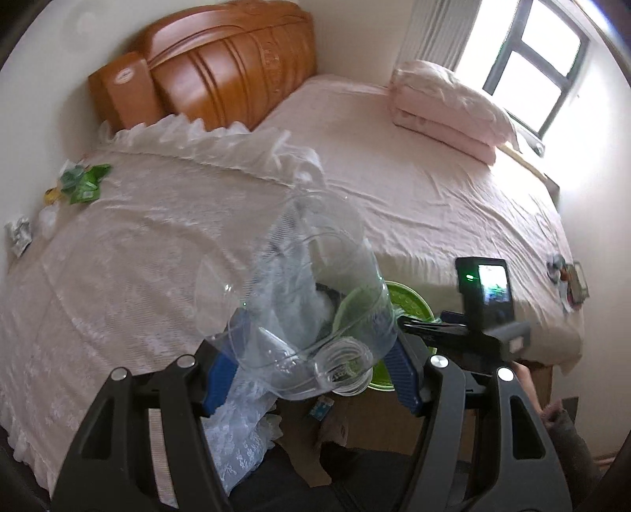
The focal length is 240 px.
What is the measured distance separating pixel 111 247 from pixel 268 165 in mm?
250

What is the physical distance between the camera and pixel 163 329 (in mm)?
210

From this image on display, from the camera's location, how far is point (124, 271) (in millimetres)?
235

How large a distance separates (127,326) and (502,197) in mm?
1412

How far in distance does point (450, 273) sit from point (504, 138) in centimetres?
93.5

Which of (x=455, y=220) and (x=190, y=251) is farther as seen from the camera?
(x=455, y=220)

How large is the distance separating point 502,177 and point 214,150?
4.791 feet

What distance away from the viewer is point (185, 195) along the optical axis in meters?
0.294

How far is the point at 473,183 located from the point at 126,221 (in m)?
1.252

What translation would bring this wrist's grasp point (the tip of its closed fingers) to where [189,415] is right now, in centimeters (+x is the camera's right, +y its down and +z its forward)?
(-3.4, 0.9, -8.0)

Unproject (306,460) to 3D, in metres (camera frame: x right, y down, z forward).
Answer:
(-0.019, 0.849, 0.751)

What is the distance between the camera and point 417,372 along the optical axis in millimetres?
72

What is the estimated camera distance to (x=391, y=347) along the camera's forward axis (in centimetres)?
9.3

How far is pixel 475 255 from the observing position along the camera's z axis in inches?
27.70

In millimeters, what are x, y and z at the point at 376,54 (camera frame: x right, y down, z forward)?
(449, -1386, 1187)

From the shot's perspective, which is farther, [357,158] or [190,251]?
[357,158]

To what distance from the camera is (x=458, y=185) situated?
0.890 metres

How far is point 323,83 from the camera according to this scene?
1.256 metres

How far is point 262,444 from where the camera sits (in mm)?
462

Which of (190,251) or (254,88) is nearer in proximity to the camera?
(190,251)

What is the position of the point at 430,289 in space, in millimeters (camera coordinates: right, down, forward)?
(340, 93, 635)

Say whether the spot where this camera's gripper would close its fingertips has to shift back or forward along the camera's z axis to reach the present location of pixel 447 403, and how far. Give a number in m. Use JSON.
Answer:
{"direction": "back", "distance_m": 0.077}

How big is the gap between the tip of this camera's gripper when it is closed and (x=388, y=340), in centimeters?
4.9

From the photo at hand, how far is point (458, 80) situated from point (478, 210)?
73.8cm

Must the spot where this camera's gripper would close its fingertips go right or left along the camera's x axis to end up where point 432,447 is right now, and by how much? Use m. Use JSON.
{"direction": "right", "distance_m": 0.030}

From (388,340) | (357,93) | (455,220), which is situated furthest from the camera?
(357,93)

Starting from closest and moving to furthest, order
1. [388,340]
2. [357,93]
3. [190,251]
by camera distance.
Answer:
[388,340] < [190,251] < [357,93]
